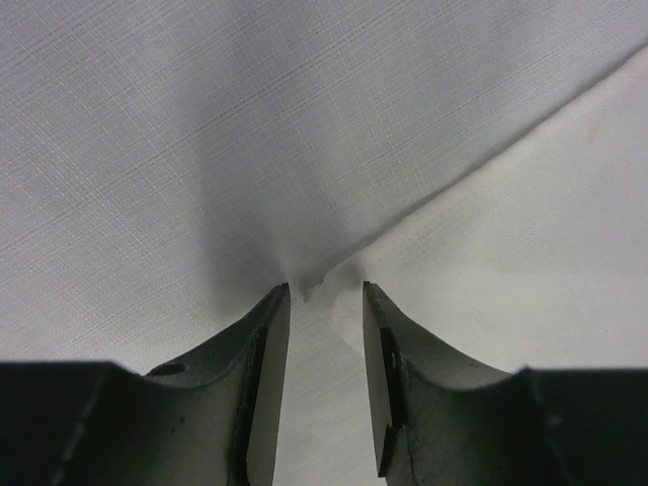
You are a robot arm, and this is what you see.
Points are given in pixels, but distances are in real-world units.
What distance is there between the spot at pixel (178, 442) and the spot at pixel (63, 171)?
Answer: 100 millimetres
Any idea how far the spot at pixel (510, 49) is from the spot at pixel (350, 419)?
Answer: 170 millimetres
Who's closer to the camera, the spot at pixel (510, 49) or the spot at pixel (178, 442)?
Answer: the spot at pixel (178, 442)
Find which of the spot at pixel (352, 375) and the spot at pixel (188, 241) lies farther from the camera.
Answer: the spot at pixel (352, 375)
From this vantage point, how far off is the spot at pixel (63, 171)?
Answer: 115 millimetres
